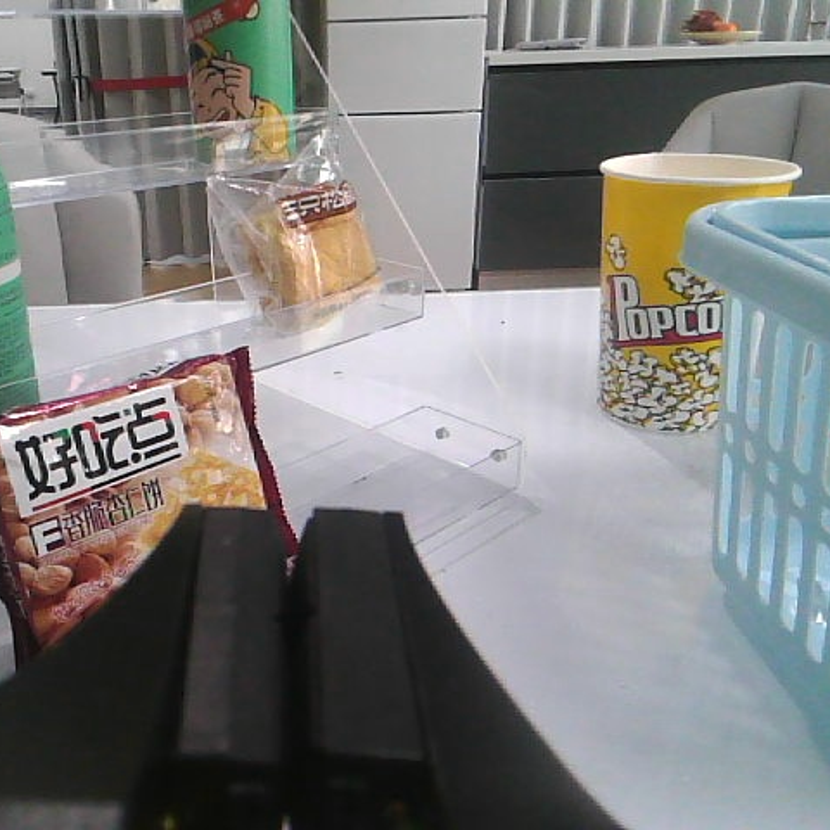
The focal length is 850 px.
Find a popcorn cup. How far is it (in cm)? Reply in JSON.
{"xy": [663, 312], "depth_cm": 56.0}
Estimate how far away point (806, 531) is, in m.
0.334
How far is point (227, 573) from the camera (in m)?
0.097
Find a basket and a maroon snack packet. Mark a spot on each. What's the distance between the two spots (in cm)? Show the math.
Basket: pixel (773, 251), depth ≈ 31.7 cm
Maroon snack packet: pixel (78, 483), depth ≈ 34.6 cm
Offset in the image plane ≈ 28.0 cm
Depth offset = 34.6 − 31.7 = 2.9 cm
Straight-line distance = √(offset in the image plane² + depth offset²) = √(28.0² + 2.9²) = 28.1 cm
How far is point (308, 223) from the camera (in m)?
0.488
